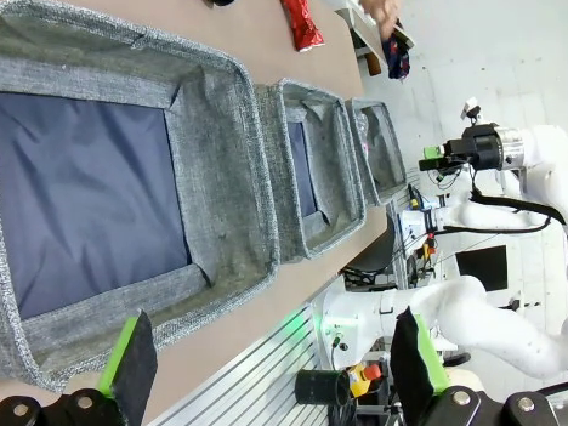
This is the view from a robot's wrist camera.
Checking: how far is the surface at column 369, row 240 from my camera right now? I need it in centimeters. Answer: Roughly 103.6cm.
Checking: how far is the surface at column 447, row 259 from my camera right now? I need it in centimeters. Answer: Roughly 278.1cm.
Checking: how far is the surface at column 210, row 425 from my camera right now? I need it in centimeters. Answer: Roughly 64.0cm.
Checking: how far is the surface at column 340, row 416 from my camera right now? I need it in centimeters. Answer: Roughly 105.4cm.
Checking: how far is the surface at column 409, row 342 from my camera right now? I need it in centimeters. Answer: Roughly 12.6cm.
